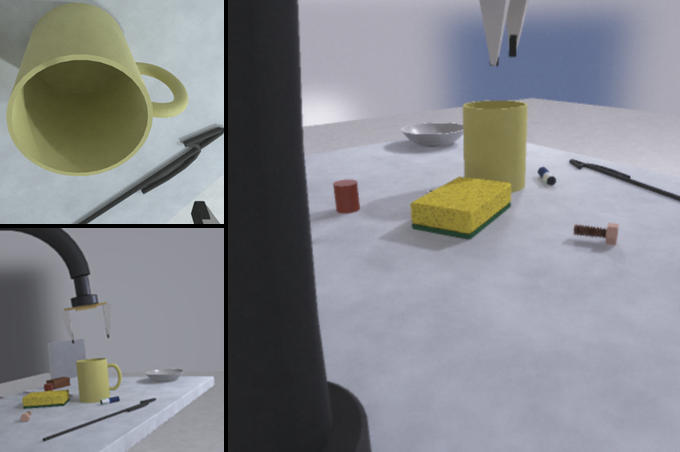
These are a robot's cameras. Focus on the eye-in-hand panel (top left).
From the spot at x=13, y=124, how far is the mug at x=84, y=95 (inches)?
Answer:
Approx. 4.6 in
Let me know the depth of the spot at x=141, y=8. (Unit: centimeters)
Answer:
Approx. 25.9 cm
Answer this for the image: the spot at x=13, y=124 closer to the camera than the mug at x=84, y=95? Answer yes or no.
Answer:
Yes
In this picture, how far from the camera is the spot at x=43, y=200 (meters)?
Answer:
Approx. 0.368 m
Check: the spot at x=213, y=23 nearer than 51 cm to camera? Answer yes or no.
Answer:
Yes
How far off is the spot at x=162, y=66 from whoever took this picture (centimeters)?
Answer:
Approx. 29.0 cm
